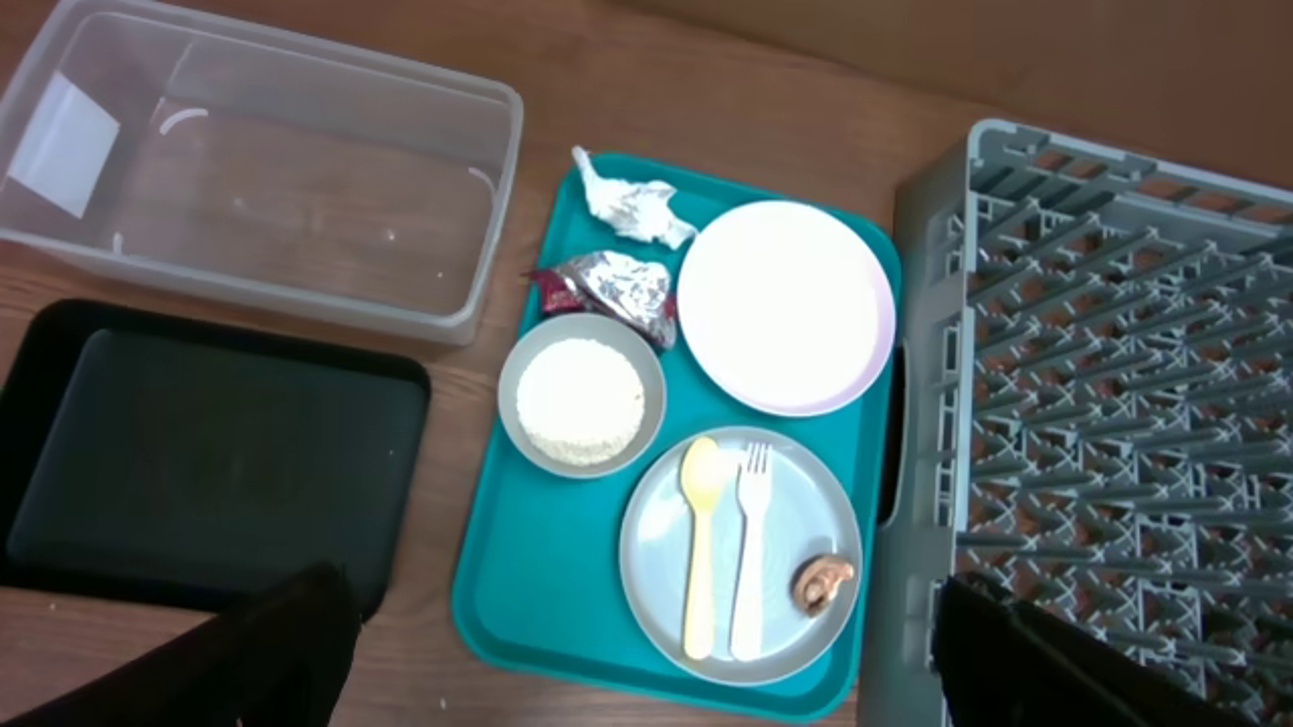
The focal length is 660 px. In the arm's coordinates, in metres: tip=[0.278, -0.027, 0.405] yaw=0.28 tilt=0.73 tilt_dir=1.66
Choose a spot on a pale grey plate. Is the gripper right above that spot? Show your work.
Pale grey plate: pixel (811, 528)
Spot straight below the gripper: (550, 549)
Gap right in the picture ~ 0.202 m
Gap up in the picture ~ 0.017 m
Picture right, in the arm's axes = (cos(yaw), sin(yaw)) = (cos(0.28), sin(0.28)) = (0.961, 0.276)
Picture up, in the arm's axes = (-sin(yaw), cos(yaw)) = (-0.276, 0.961)
Move = gap right * picture right + gap up * picture up = 0.202 * (0.961, 0.276) + 0.017 * (-0.276, 0.961) = (0.189, 0.072) m
Target = tip + move = (0.278, -0.027) + (0.189, 0.072) = (0.467, 0.045) m
Length of the move = sqrt(0.189**2 + 0.072**2) = 0.202 m
Lined up (within 0.02 m)? 0.202 >= 0.02, so no
